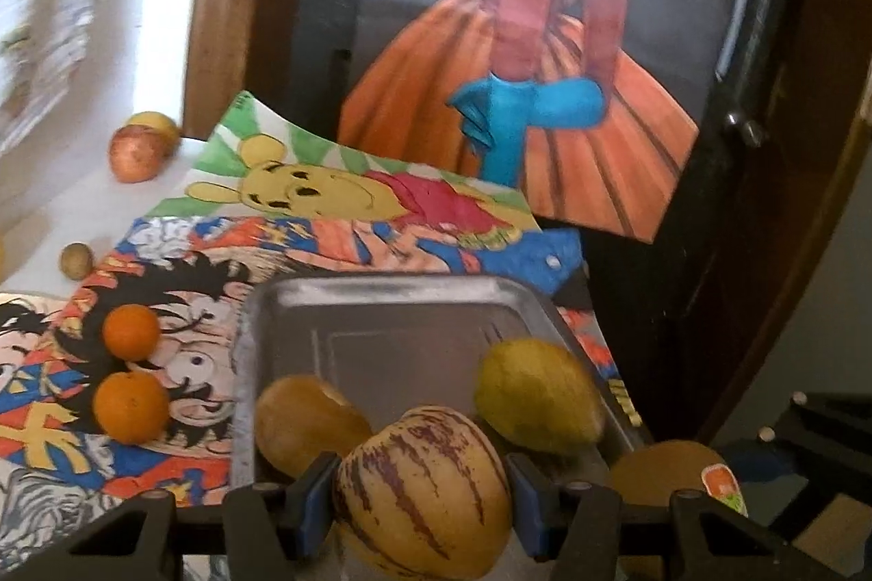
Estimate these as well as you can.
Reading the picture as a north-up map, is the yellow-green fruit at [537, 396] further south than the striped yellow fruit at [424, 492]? no
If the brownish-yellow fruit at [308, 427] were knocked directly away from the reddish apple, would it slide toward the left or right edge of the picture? right
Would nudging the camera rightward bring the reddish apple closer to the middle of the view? no
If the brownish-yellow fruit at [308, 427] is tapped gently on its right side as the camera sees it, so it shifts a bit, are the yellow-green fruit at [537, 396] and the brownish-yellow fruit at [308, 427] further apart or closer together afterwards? further apart
